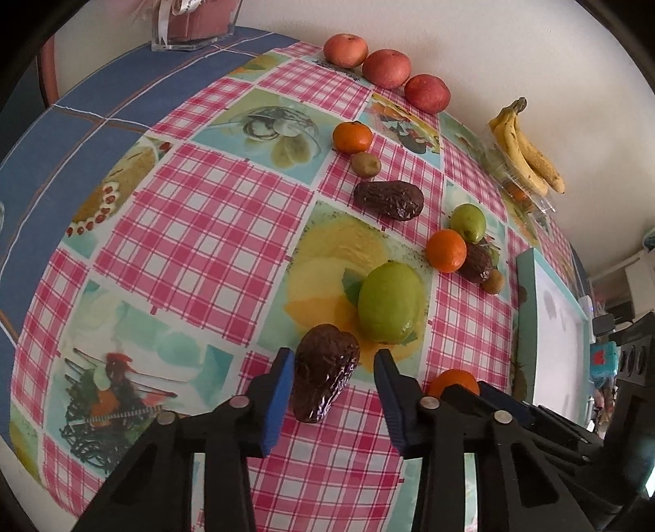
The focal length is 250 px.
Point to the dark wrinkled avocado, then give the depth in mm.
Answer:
(326, 370), 121 mm

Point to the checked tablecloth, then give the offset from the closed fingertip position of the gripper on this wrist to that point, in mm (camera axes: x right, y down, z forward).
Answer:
(197,213), offset (-90, -85, 16)

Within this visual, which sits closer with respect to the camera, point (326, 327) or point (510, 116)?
point (326, 327)

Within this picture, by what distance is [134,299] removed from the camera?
116 mm

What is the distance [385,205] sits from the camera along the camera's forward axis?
0.182 meters

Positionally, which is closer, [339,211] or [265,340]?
[265,340]

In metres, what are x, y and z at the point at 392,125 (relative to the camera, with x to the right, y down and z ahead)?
(0.075, -0.200, 0.257)

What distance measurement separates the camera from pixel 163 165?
5.74 inches

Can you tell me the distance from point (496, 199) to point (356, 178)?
0.779ft

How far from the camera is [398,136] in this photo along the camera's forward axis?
25.3 centimetres

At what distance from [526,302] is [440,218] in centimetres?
14.7

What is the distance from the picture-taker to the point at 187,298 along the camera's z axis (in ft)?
0.426

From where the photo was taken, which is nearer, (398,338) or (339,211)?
(398,338)

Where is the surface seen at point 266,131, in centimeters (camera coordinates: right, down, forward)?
(-5.9, -14.1, 19.0)

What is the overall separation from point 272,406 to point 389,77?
1.421ft

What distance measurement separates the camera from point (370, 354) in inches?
6.33

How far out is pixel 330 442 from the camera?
0.434ft

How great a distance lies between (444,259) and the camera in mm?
186

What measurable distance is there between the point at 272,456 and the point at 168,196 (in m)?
0.182
